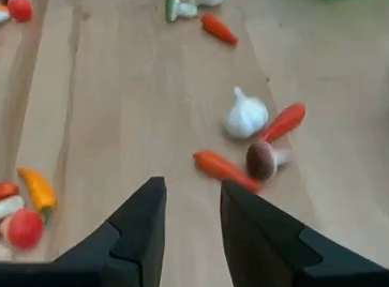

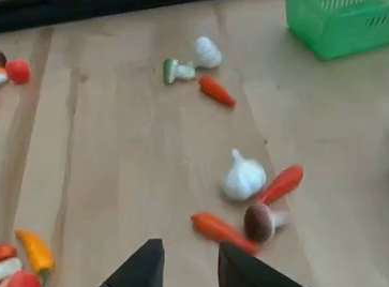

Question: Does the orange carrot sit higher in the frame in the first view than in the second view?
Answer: yes

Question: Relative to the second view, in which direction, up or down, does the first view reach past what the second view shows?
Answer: down

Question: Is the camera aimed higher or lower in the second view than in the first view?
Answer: higher

